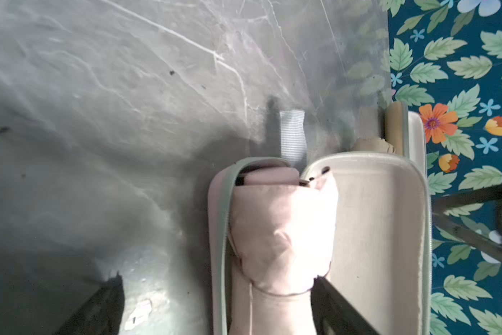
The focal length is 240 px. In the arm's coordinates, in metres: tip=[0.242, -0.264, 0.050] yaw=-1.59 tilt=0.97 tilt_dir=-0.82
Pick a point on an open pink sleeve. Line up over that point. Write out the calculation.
Open pink sleeve: at (219, 233)
Spot straight below the gripper: (167, 267)
Offset right in the image ≈ 0.013 m
Offset up in the image ≈ 0.016 m
Image right, in the arm's axes = (cos(yaw), sin(yaw)) = (cos(-1.59), sin(-1.59)) = (-0.019, -1.000)
Image up, in the arm's axes = (-sin(yaw), cos(yaw)) = (1.000, -0.019)
Move = offset right × image right + offset up × image up = 0.013 × (-0.019, -1.000) + 0.016 × (1.000, -0.019) = (0.016, -0.013) m
Goal = tip + move = (0.242, -0.264) + (0.016, -0.013) = (0.258, -0.277) m
Distance to move = √(0.016² + (-0.013)²) = 0.021 m
Lined up to begin with (within 0.02 m)? 0.021 ≥ 0.02, so no
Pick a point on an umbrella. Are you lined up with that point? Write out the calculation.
Umbrella: at (283, 233)
Spot straight below the gripper: (167, 267)
Offset right in the image ≈ 0.031 m
Offset up in the image ≈ 0.017 m
Image right, in the arm's axes = (cos(yaw), sin(yaw)) = (cos(-1.59), sin(-1.59)) = (-0.019, -1.000)
Image up, in the arm's axes = (-sin(yaw), cos(yaw)) = (1.000, -0.019)
Move = offset right × image right + offset up × image up = 0.031 × (-0.019, -1.000) + 0.017 × (1.000, -0.019) = (0.016, -0.031) m
Goal = tip + move = (0.242, -0.264) + (0.016, -0.031) = (0.258, -0.295) m
Distance to move = √(0.016² + (-0.031)²) = 0.035 m
Lined up (within 0.02 m)? 0.035 ≥ 0.02, so no
